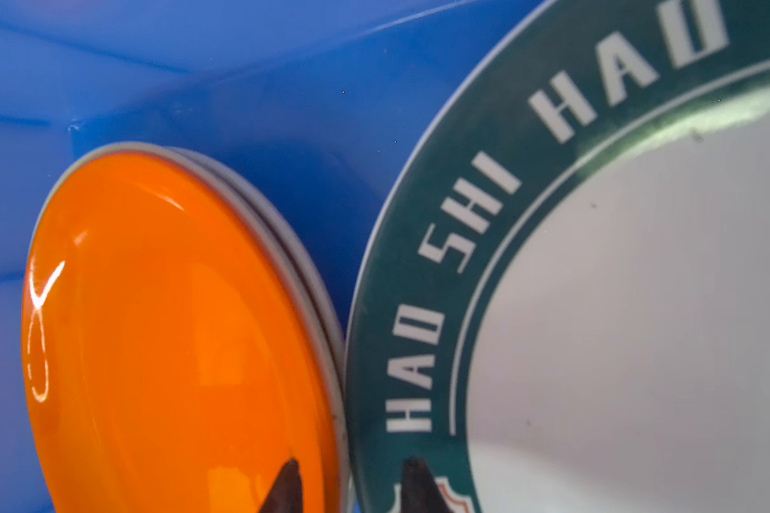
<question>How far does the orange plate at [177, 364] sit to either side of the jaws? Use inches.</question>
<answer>Something like 2.3in to the left.</answer>
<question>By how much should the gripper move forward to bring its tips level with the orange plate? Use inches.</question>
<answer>About 2.2in along the axis.</answer>
